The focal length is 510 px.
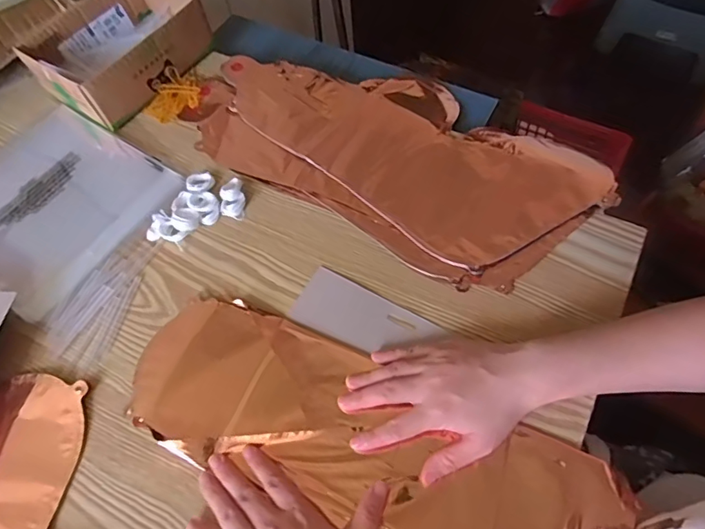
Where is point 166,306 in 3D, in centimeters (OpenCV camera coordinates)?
(-17.6, 4.0, 48.8)

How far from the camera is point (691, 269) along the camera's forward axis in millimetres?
868

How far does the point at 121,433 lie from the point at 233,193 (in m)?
0.25

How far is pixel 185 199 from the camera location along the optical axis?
1.751 ft

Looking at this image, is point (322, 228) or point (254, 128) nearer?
point (322, 228)

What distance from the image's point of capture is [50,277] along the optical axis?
509 mm

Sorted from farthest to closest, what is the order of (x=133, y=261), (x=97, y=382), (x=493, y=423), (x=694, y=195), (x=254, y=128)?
(x=694, y=195) > (x=254, y=128) > (x=133, y=261) > (x=97, y=382) > (x=493, y=423)

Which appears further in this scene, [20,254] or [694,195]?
[694,195]

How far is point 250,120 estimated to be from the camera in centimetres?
58.4

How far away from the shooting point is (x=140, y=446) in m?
0.43

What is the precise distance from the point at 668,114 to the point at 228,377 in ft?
6.42

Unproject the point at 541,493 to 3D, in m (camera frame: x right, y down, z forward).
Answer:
(0.144, 0.173, 0.390)

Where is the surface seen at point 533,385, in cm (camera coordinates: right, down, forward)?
(14.0, 9.3, 39.5)

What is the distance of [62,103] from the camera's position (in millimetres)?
625

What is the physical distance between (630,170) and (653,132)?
15.9 centimetres

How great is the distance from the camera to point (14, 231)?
53.7cm

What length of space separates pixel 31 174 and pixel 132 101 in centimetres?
13.8

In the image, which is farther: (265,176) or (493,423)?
(265,176)

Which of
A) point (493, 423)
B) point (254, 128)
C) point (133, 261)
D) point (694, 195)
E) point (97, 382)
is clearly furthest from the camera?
point (694, 195)

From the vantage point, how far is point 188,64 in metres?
0.63

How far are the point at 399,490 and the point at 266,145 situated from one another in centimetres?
37.5

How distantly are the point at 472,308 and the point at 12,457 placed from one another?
1.346ft

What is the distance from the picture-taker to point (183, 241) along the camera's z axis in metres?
0.52
